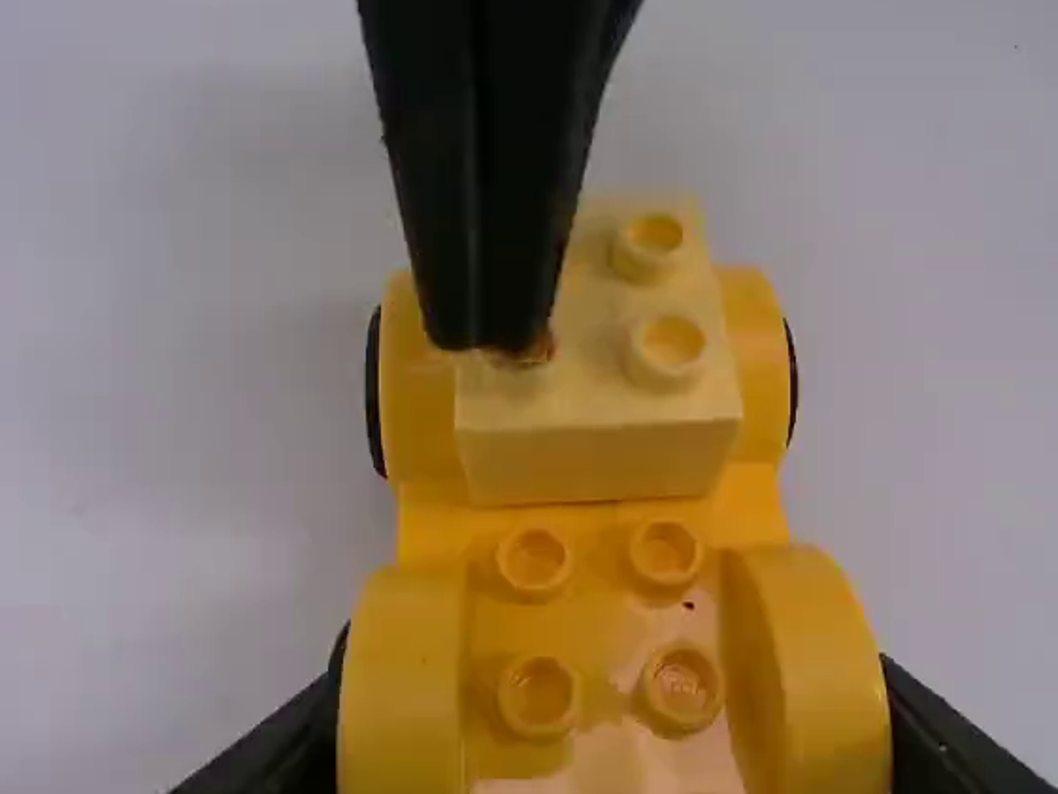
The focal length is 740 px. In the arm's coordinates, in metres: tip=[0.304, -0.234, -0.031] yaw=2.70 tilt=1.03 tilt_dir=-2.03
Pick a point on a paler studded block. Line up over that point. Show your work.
Paler studded block: pixel (596, 457)
Going straight down, the gripper lands at: (612, 696)
Offset right in the image ≈ -0.002 m
Offset up in the image ≈ 0.019 m
Image right, in the arm's axes = (cos(yaw), sin(yaw)) = (cos(2.70), sin(2.70)) = (-0.904, 0.427)
Image up, in the arm's axes = (-sin(yaw), cos(yaw)) = (-0.427, -0.904)
Move = offset right × image right + offset up × image up = -0.002 × (-0.904, 0.427) + 0.019 × (-0.427, -0.904) = (-0.006, -0.018) m
New position = tip + move = (0.304, -0.234) + (-0.006, -0.018) = (0.298, -0.252) m
Distance to move = √((-0.006)² + (-0.018)²) = 0.019 m
Lined up before moving (within 0.02 m)? 0.019 < 0.02, so yes
